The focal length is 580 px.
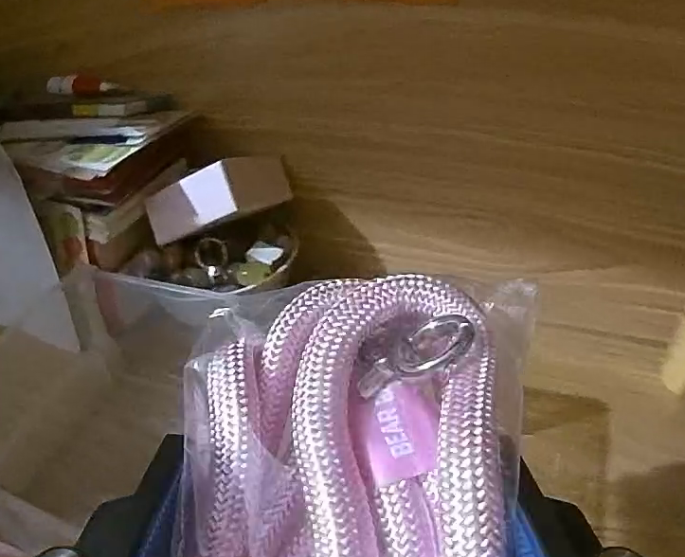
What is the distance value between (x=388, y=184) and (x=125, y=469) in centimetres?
24.4

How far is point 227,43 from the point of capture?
368mm

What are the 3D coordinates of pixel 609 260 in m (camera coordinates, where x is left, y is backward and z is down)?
(-0.173, -0.352, -0.013)

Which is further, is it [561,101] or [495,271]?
[495,271]

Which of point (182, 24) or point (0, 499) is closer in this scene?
point (0, 499)

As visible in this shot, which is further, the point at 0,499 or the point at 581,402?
the point at 581,402

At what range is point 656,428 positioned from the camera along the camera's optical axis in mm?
307

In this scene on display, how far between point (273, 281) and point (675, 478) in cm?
27.0

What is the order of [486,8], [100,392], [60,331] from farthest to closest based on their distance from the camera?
[100,392] → [60,331] → [486,8]

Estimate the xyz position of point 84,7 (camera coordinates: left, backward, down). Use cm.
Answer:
(19.7, -38.6, -21.2)

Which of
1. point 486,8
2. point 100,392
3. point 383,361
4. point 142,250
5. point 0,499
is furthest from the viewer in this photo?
point 142,250

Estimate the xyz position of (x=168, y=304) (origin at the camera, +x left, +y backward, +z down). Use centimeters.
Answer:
(10.1, -32.9, 1.5)

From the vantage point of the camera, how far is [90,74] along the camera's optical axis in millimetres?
417

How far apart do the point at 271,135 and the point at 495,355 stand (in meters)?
0.311

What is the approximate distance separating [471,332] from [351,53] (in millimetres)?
268

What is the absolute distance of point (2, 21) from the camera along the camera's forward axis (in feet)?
1.366

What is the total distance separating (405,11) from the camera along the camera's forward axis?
0.318 meters

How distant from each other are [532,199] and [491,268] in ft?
0.194

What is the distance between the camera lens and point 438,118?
34.8cm

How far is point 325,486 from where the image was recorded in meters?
0.100

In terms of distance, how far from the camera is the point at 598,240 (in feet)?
1.142

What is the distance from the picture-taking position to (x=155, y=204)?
0.369 m
